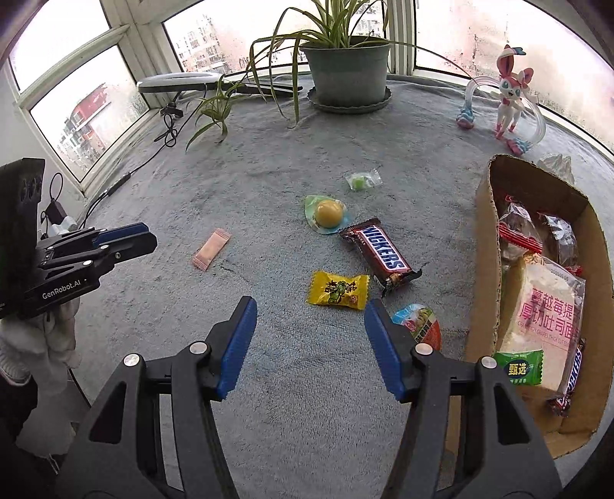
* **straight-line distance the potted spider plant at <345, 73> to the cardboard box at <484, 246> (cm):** 30
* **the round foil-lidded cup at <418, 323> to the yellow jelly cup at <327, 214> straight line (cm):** 13
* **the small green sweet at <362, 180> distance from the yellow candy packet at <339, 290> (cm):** 12
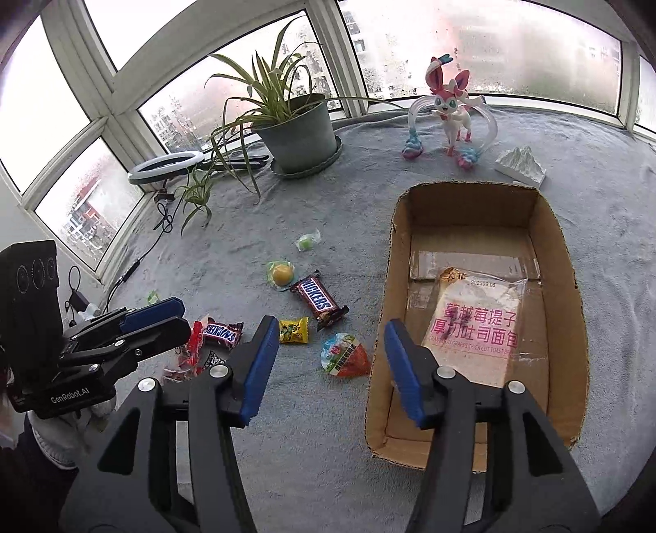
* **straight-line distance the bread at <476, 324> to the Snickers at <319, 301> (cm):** 16
